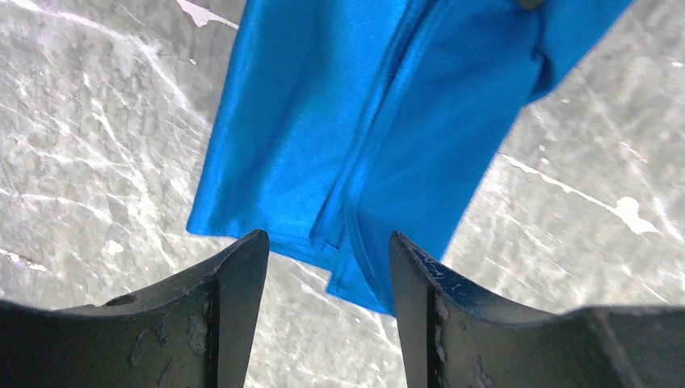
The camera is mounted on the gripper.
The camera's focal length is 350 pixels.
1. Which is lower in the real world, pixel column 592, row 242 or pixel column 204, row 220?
pixel column 592, row 242
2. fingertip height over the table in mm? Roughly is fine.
83
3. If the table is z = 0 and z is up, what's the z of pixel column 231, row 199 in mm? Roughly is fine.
22
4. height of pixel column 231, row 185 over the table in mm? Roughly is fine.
23
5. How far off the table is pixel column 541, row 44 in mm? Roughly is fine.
19
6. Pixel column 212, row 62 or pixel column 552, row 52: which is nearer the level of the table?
pixel column 212, row 62
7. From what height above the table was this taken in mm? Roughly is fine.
215
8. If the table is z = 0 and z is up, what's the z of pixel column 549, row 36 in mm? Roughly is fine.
20
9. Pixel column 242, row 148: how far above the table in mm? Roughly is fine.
23
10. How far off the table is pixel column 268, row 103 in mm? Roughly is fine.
18
